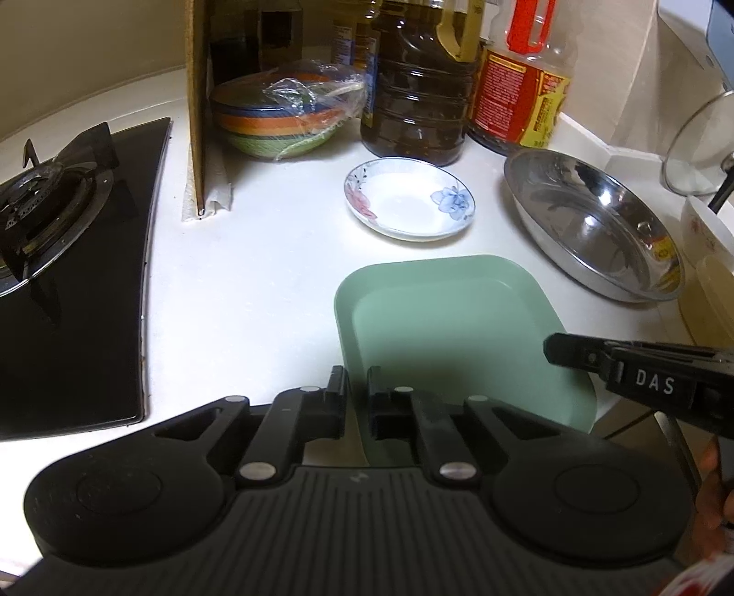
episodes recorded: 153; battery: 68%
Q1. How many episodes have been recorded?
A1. 153 episodes have been recorded.

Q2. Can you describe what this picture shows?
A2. A black gripper reaches over a white kitchen counter holding a green tray, a small floral dish, a metal bowl, stacked colourful bowls and large bottles, with a black gas stove on the left.

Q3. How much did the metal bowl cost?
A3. I can't tell its price from the photo.

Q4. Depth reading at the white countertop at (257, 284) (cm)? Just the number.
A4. 20.9

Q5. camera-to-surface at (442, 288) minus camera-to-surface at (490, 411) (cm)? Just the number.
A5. 12.9

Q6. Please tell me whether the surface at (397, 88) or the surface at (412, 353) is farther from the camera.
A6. surface at (397, 88)

